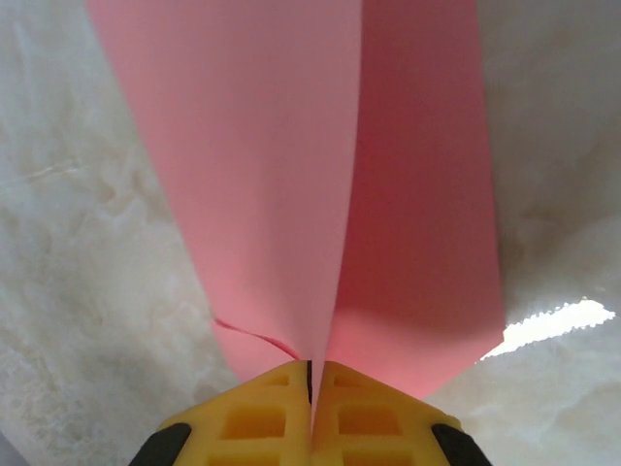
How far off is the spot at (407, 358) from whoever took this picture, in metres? about 0.106 m
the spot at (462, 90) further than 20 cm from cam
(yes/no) no
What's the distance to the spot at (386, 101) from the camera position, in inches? about 3.2 in
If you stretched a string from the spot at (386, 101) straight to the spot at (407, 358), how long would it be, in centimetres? about 6.8 cm
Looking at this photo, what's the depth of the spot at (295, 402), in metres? about 0.070 m
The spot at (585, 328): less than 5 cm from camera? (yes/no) no
